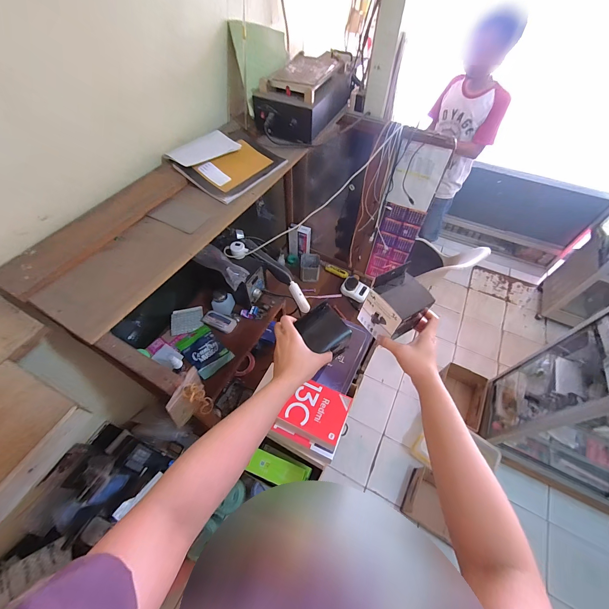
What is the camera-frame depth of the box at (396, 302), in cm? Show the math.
Edges: (365, 328), (418, 281)
Physical size across the line of sight ≈ 12.7 cm
Apparent size = √((418 − 365)² + (328 − 281)²) = 71 px
Focal length ≈ 280 px
Distance = focal length × physical size ÷ apparent size = 280 × 12.7 ÷ 71 = 50.1 cm
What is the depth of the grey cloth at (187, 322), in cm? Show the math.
Edges: (170, 321), (202, 322)
Physical size across the line of sight ≈ 9.8 cm
Apparent size = √((202 − 170)² + (322 − 321)²) = 32 px
Distance = focal length × physical size ÷ apparent size = 280 × 9.8 ÷ 32 = 85.8 cm
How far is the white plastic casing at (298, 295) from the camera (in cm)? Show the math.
Edges: (290, 281), (307, 312)
Physical size across the line of sight ≈ 8.8 cm
Apparent size = √((307 − 290)² + (312 − 281)²) = 35 px
Distance = focal length × physical size ÷ apparent size = 280 × 8.8 ÷ 35 = 70.4 cm
